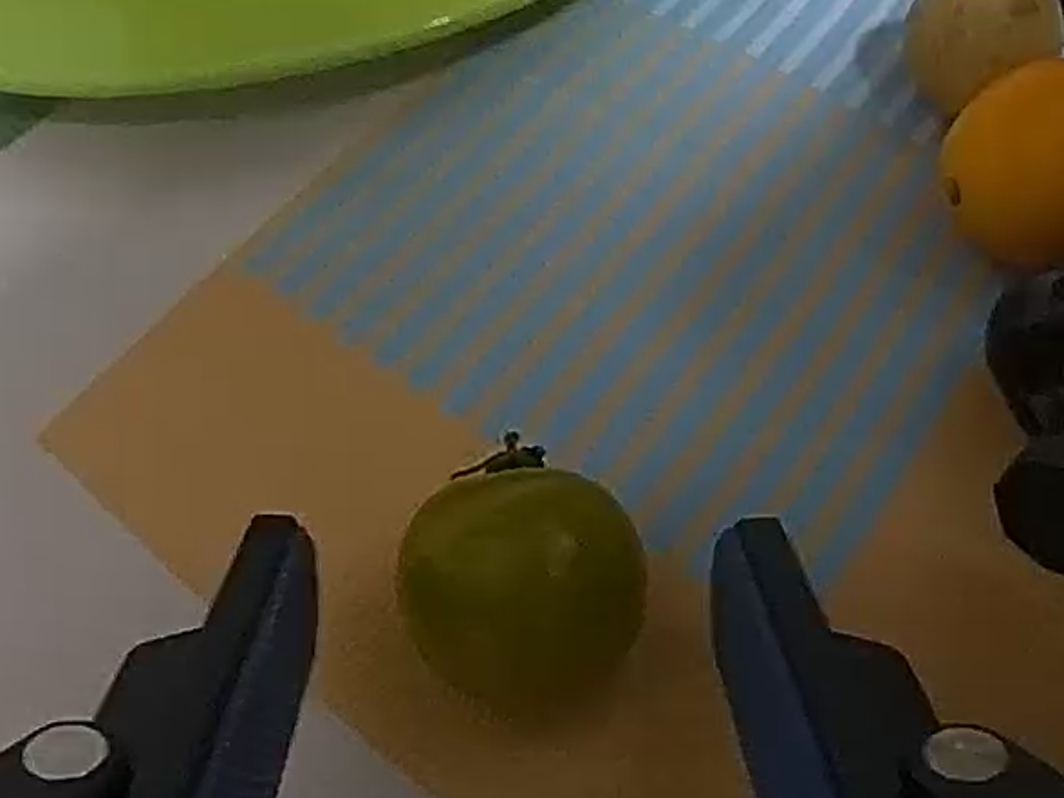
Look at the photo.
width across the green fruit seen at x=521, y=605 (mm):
28
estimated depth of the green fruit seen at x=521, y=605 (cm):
11.4
